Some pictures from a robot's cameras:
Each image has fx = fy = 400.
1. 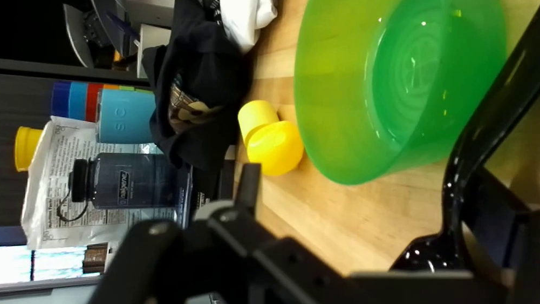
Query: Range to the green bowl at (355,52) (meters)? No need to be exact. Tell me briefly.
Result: Around 0.23 m.
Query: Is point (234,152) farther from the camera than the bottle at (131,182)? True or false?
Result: false
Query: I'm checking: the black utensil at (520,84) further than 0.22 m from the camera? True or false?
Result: false
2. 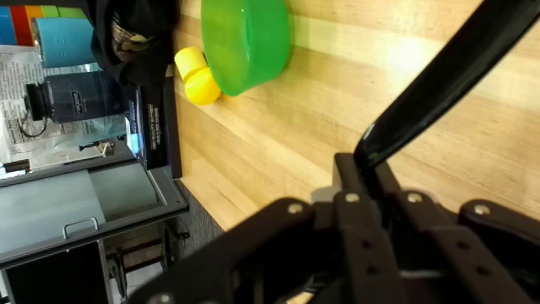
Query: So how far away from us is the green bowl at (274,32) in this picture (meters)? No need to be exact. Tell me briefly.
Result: Somewhere near 0.34 m.
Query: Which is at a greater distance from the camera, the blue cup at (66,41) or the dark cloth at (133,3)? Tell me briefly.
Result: It's the blue cup.
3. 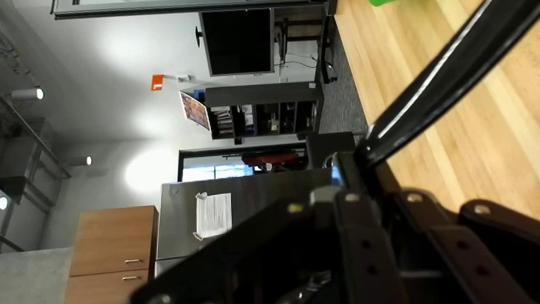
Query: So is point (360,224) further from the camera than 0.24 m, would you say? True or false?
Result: false
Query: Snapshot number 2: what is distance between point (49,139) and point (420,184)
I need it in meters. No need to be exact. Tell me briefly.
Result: They're about 0.72 m apart.
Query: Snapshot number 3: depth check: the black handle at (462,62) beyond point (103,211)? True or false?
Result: false
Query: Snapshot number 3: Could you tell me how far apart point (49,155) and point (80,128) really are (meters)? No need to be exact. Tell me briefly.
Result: Around 0.51 m.
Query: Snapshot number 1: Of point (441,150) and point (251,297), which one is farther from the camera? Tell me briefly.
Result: I'd go with point (441,150).
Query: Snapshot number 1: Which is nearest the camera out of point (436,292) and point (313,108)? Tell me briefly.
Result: Point (436,292) is in front.
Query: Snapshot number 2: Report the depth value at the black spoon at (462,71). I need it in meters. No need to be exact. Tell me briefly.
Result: It's roughly 0.11 m from the lens.
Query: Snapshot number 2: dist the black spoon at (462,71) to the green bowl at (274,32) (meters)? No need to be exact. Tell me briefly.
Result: approx 0.25 m
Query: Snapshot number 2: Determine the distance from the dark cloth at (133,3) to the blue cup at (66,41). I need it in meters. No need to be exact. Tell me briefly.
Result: About 0.20 m apart.
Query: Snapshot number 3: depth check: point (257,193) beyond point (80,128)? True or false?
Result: false
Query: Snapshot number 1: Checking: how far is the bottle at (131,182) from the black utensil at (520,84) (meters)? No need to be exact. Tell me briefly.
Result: About 0.58 m.
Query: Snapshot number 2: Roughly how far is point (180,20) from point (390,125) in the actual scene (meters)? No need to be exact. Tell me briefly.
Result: Close to 0.52 m.
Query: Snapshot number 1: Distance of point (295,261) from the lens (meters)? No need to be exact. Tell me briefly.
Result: Maybe 0.09 m.
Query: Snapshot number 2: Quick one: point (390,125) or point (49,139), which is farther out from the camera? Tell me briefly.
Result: Point (49,139) lies farther out.
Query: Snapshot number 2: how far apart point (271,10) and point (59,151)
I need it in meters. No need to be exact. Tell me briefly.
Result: The distance is about 0.64 m.
